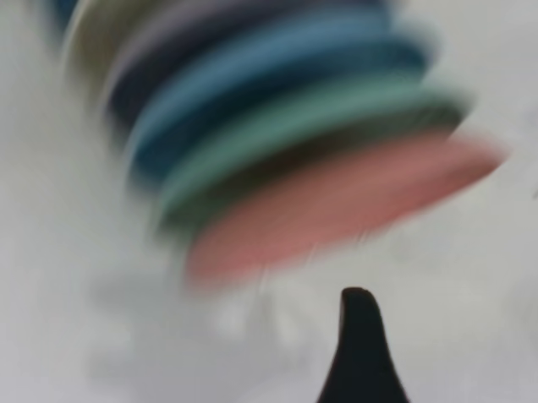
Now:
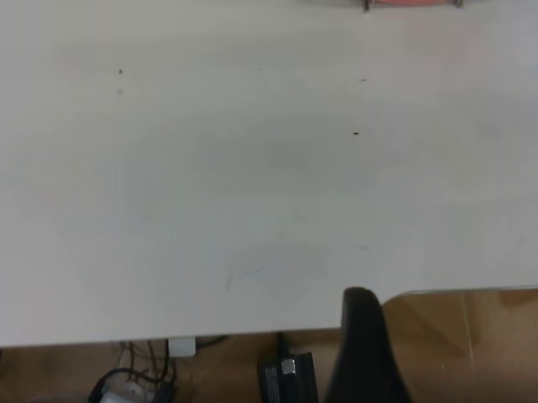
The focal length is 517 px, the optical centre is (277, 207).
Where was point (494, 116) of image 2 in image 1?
out of view
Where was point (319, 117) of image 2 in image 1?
out of view
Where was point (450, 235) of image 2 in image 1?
out of view
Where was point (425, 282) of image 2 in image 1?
out of view
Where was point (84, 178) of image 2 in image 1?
out of view
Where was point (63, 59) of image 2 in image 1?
out of view
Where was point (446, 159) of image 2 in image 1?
out of view
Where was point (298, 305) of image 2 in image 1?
out of view
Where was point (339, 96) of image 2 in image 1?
out of view
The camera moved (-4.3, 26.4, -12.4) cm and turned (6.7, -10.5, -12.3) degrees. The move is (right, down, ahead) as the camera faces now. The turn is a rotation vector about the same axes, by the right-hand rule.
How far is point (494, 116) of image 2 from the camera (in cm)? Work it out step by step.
Match in image 1: out of view, so can't triangulate
Depth ≈ 39.7 cm
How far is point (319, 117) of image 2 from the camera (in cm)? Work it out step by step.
Match in image 1: out of view, so can't triangulate
Depth ≈ 39.9 cm
